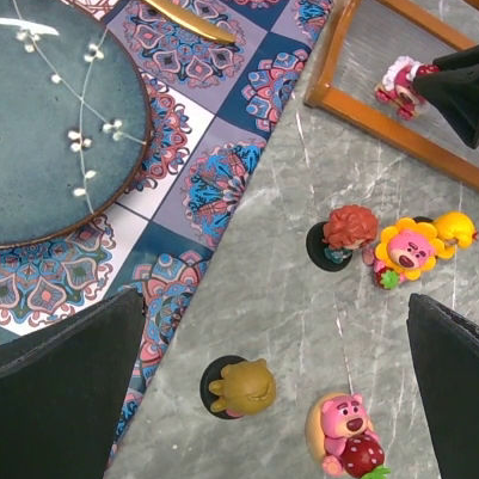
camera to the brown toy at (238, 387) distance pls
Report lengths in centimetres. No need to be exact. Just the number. 31
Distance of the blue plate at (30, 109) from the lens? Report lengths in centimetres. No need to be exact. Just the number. 35
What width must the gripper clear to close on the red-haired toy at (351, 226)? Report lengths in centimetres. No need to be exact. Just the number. 3
